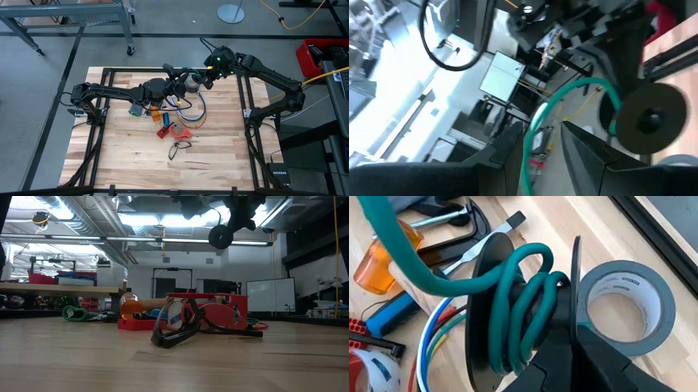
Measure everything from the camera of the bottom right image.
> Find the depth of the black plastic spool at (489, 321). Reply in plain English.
Maybe 12.0 cm.
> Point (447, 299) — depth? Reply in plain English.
About 33.9 cm.
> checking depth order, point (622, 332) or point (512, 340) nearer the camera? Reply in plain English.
Point (512, 340) is nearer the lens.
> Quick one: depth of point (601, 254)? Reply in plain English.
Maybe 40.8 cm.
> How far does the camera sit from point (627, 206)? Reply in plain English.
Approximately 41.3 cm.
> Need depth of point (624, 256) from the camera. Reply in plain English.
It's roughly 40.1 cm from the lens.
